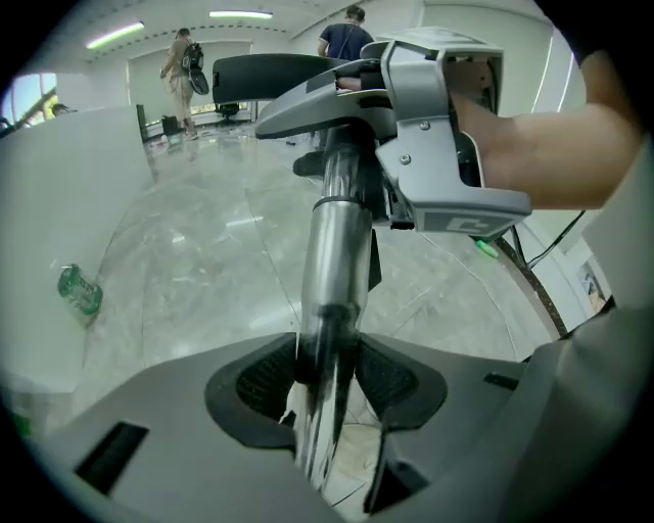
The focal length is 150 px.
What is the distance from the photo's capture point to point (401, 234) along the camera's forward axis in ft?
2.33

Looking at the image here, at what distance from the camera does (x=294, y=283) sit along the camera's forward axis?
1.422 ft

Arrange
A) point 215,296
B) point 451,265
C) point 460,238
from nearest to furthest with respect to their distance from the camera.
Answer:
point 215,296 < point 451,265 < point 460,238

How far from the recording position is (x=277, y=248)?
0.50 meters

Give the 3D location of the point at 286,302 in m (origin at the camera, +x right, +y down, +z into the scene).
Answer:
(-0.104, 0.116, 0.391)

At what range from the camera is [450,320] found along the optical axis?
1.460 ft

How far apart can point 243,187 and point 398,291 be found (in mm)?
858

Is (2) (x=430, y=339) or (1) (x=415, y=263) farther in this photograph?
(1) (x=415, y=263)

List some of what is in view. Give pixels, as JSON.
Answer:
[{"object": "nozzle", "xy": [338, 245]}]

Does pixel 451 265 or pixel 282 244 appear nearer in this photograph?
pixel 282 244

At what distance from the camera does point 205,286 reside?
1.177ft

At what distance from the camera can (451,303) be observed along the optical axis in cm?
49.4

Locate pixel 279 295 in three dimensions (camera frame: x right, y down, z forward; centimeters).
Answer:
(-12.6, 9.9, 40.0)

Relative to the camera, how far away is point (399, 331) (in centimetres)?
39.6

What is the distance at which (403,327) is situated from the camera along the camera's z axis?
405mm

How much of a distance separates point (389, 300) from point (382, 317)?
65 millimetres

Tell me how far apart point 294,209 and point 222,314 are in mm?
500

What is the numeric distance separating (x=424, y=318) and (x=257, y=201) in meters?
0.81
